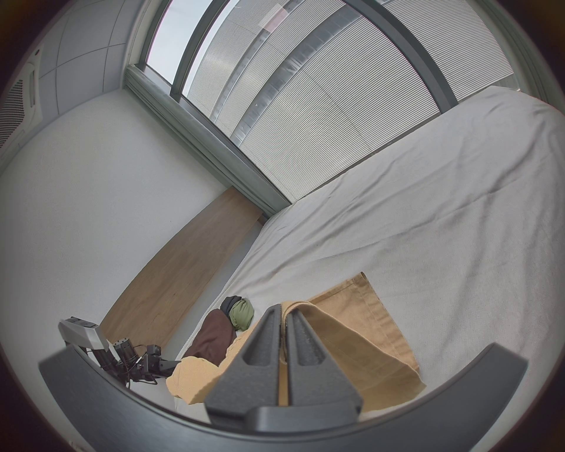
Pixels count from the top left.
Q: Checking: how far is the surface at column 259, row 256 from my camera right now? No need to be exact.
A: 874 mm
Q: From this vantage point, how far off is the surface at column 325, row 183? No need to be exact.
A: 1110 mm
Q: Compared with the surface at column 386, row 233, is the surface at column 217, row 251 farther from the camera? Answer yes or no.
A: yes
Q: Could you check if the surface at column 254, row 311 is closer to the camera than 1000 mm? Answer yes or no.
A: yes
